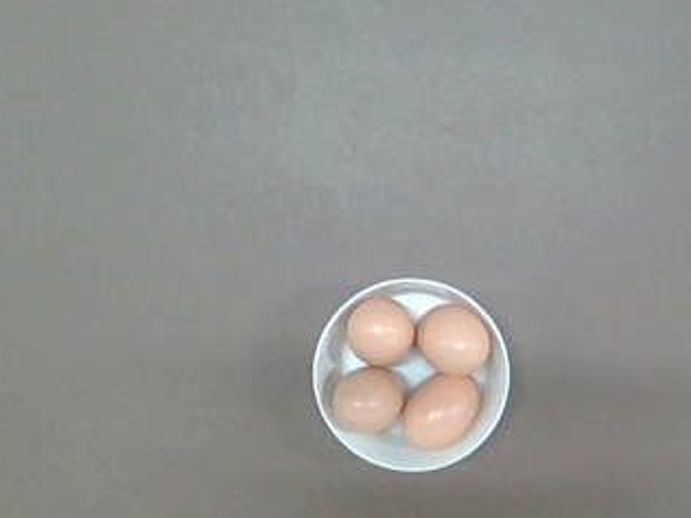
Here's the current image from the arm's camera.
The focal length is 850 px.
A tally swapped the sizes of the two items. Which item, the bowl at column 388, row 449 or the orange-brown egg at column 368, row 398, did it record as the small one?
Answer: the bowl
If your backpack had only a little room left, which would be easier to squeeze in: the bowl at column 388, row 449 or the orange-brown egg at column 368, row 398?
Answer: the orange-brown egg
